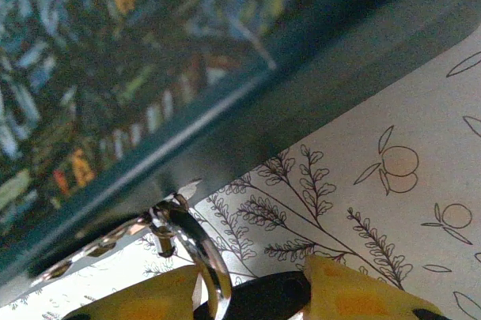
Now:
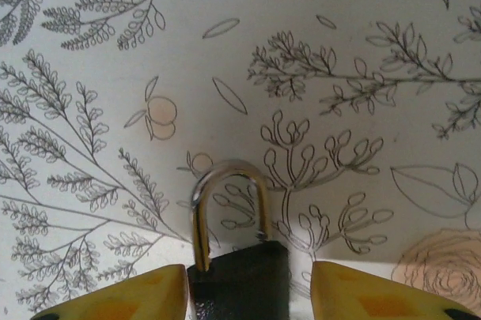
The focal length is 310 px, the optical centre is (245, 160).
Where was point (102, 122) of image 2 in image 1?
[328, 182]
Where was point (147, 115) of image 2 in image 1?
[381, 168]
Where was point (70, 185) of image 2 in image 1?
[290, 253]
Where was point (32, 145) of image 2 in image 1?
[251, 214]
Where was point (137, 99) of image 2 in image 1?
[368, 152]
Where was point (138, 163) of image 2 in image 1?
[370, 223]
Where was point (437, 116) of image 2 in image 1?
out of view
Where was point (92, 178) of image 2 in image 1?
[316, 244]
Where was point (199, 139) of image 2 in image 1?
[450, 187]
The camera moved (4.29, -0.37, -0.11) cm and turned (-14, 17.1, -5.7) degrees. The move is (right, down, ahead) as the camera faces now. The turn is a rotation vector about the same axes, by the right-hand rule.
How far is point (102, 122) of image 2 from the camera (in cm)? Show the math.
Match in image 1: (328, 182)
Lens distortion: small
Corrected for the turn = (328, 182) rotated by (14, -17.1, 5.7) degrees = (235, 109)
Disparity in x = 235 - 102 = 133 px
Pixels from centre = 235 - 245 = -10 px
Depth = (focal length * move right - pixels from centre * move ahead) / disparity = (310 * 4.29 - (-10) * (-0.11)) / 133 = (1329.9 - 1.1) / 133 = 1328.8 / 133 = 10.0 cm
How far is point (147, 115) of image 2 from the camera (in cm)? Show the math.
Match in image 1: (381, 168)
Lens distortion: small
Corrected for the turn = (381, 168) rotated by (14, -17.1, 5.7) degrees = (284, 102)
Disparity in x = 284 - 147 = 137 px
Pixels from centre = 284 - 245 = 39 px
Depth = (focal length * move right - pixels from centre * move ahead) / disparity = (310 * 4.29 - 39 * (-0.11)) / 137 = (1329.9 - (-4.29)) / 137 = 1334.19 / 137 = 9.7 cm
